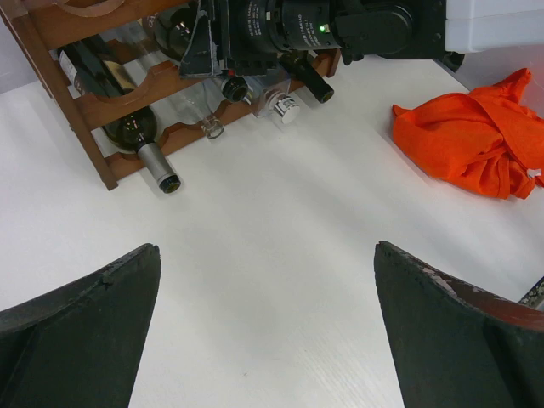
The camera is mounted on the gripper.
1. Estimate the true distance between the spot at (x=110, y=195) and the spot at (x=475, y=332).
509 mm
2. In the actual world, the spot at (x=306, y=257) is how far from the spot at (x=295, y=162)?
153 mm
3. In three-dimensional space, how far apart are the spot at (x=526, y=263) and the spot at (x=1, y=243)?
711 mm
